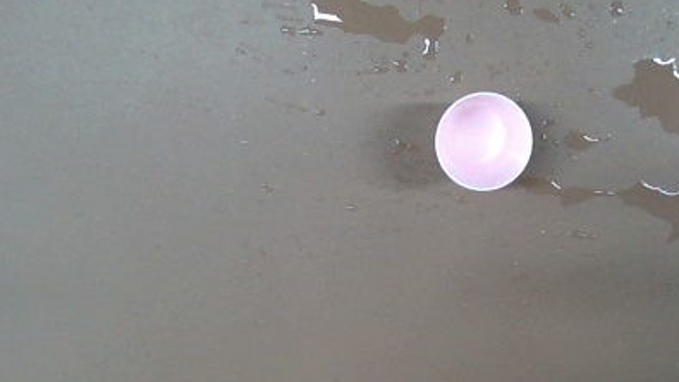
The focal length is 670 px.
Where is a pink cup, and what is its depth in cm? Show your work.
Location: (485, 131)
Endpoints: (483, 92), (483, 190)
Size in pixels = 190 - 92 = 98 px
Actual size: about 8.2 cm
Depth = focal length * actual size / size in pixels = 670 * 8.2 / 98 = 56.1 cm
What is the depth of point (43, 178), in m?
0.62
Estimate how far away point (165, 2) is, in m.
0.58
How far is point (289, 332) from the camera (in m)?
0.66
